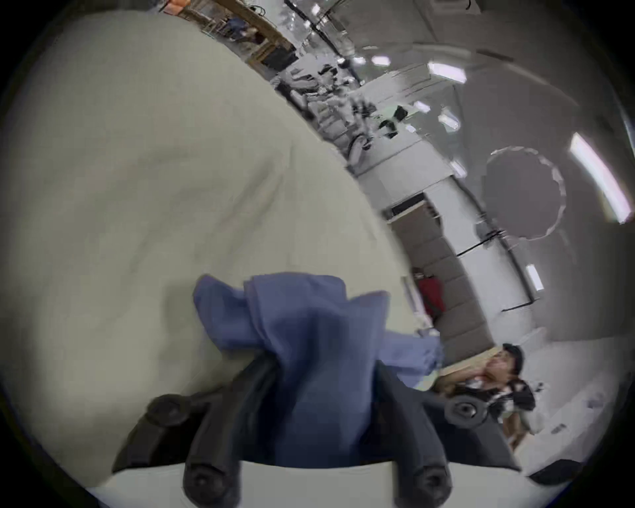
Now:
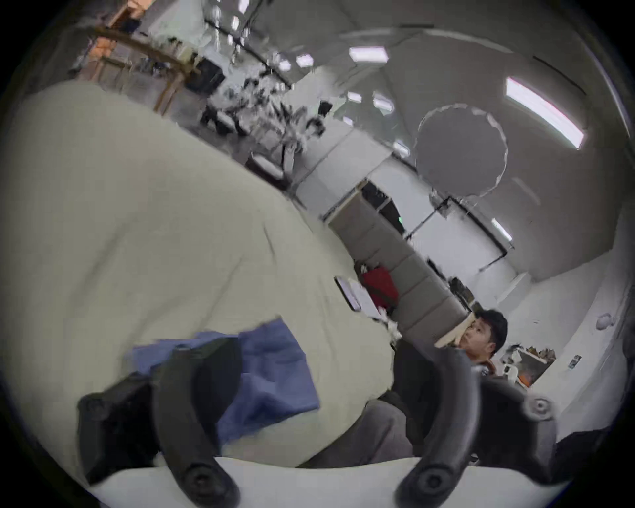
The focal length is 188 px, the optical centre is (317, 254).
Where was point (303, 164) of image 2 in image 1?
[366, 159]
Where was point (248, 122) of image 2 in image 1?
[317, 106]
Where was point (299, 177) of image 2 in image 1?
[360, 170]
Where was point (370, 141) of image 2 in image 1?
[435, 156]
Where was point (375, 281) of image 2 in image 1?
[426, 289]
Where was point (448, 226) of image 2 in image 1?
[488, 258]
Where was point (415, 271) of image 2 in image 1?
[463, 290]
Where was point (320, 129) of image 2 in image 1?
[392, 132]
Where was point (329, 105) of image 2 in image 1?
[405, 112]
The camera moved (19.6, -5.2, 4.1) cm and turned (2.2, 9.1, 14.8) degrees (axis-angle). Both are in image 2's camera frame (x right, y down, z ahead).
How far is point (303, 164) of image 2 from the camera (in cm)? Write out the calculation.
In image 1: (366, 159)
Lens distortion: too large to triangulate
Depth ≈ 351.9 cm
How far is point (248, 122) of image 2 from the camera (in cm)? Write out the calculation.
In image 1: (317, 106)
Lens distortion: too large to triangulate
Depth ≈ 367.1 cm
